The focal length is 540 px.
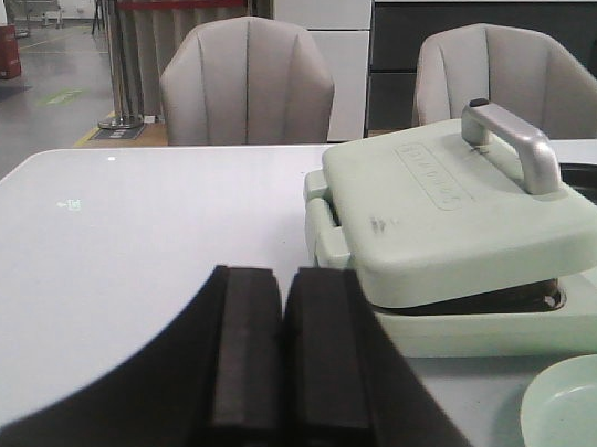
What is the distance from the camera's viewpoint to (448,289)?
0.356 m

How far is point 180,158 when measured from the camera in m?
0.861

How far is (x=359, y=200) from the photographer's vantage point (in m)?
0.439

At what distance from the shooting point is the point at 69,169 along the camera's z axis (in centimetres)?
80.7

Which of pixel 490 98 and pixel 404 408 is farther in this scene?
pixel 490 98

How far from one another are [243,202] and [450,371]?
36.8cm

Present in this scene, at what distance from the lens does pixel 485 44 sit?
4.566ft

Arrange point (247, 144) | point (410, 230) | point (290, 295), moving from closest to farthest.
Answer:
1. point (290, 295)
2. point (410, 230)
3. point (247, 144)

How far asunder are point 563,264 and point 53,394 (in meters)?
0.351

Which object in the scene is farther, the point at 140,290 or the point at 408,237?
the point at 140,290

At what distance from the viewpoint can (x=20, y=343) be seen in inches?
17.00

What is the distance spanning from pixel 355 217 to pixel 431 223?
5.9 centimetres

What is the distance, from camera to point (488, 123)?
434 mm

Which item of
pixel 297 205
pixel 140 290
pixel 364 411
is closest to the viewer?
pixel 364 411

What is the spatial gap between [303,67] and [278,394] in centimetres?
151.1

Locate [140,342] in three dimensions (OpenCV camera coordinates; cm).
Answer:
(-12.5, 9.4, 43.6)

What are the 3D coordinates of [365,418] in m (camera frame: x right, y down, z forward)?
(0.009, 0.025, 0.073)

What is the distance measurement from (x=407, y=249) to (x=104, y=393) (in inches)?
12.10

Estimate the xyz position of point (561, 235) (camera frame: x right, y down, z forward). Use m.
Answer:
(0.166, 0.007, 0.350)

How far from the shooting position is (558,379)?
0.377 meters

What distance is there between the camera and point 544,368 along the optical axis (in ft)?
1.320

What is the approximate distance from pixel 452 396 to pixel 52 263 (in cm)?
39.7

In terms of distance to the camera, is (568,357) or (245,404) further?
(568,357)
